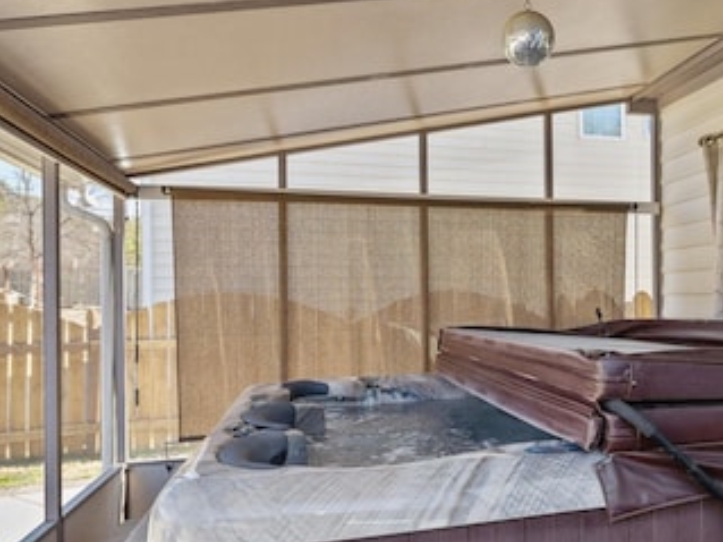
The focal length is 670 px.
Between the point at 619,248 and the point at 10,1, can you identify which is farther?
the point at 619,248

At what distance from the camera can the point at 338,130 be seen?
4.91 metres

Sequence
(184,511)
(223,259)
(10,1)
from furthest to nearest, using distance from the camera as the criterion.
(223,259) → (10,1) → (184,511)

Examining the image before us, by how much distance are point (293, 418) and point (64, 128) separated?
198cm

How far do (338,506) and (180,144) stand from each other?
11.0ft

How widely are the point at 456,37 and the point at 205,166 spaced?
2.35 m

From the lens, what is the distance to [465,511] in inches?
65.2

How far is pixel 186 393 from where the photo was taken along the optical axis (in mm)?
4968

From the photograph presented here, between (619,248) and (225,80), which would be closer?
(225,80)

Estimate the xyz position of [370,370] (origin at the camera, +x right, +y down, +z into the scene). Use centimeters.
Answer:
(9, 75, 509)

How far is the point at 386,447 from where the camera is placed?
7.69 feet

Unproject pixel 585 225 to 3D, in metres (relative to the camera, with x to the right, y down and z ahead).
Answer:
(1.80, -0.37, 5.19)

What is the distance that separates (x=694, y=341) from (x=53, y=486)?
10.4 feet

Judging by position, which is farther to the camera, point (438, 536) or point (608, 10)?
point (608, 10)

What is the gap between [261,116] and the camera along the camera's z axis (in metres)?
4.28

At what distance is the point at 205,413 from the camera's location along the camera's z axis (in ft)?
16.3

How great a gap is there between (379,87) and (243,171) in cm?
148

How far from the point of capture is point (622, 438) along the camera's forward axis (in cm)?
172

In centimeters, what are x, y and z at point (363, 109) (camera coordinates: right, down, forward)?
(5, -102, 449)

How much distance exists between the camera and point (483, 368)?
2.94m

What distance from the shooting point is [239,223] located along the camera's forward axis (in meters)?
5.09

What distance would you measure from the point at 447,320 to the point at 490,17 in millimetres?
2479

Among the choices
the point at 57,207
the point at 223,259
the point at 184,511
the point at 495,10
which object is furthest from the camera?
the point at 223,259
